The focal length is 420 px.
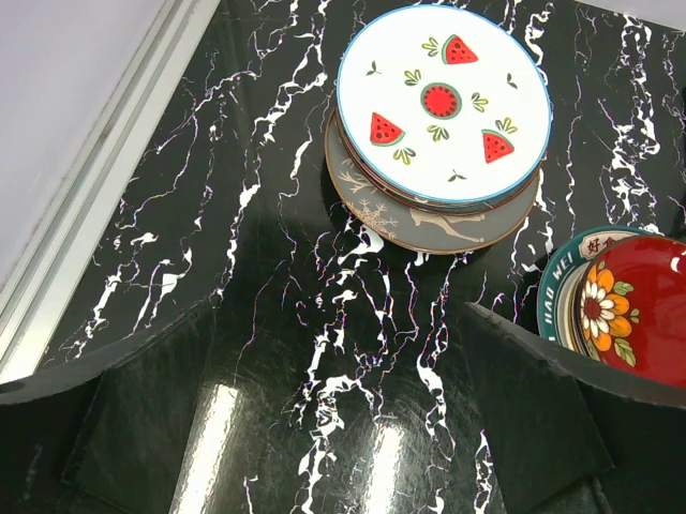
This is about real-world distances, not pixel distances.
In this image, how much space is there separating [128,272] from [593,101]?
542 millimetres

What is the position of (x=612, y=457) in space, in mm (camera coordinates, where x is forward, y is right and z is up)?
(66, 43, -32)

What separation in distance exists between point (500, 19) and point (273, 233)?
0.404 metres

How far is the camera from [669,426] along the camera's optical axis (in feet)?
0.180

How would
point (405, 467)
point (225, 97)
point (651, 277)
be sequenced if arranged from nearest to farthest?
1. point (405, 467)
2. point (651, 277)
3. point (225, 97)

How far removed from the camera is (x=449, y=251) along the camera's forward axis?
0.380m

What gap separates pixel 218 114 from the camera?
0.430 meters

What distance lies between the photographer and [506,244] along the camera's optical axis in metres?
0.416

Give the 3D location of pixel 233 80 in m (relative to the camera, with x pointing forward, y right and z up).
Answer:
(0.446, -0.120, 0.194)

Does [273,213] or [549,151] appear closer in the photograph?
[273,213]

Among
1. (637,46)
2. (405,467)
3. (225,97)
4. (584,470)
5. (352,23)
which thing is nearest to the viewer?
(584,470)

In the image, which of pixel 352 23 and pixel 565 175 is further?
pixel 352 23

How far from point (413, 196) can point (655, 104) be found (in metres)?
0.368

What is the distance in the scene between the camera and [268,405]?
344 mm

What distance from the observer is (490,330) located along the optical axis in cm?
12.0

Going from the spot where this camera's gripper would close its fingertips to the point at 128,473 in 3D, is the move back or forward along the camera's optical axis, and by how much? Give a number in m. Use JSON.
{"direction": "back", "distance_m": 0.061}

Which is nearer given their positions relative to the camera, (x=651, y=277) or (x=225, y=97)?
(x=651, y=277)

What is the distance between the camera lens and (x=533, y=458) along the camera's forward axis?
9.3 centimetres

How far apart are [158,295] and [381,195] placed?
21.8 cm

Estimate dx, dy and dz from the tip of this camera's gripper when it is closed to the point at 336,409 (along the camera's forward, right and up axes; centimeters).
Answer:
(19.9, -0.5, -10.5)

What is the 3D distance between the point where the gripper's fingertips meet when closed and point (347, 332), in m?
0.226

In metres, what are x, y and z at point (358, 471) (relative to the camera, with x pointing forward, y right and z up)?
(0.335, 0.011, -0.170)

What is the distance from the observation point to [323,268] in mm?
388

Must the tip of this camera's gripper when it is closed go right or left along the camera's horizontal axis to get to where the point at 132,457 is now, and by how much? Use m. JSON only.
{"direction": "left", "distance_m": 0.044}

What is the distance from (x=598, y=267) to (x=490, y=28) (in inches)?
9.99

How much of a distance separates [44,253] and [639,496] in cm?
44.3

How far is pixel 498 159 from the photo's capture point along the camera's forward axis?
38.8 cm
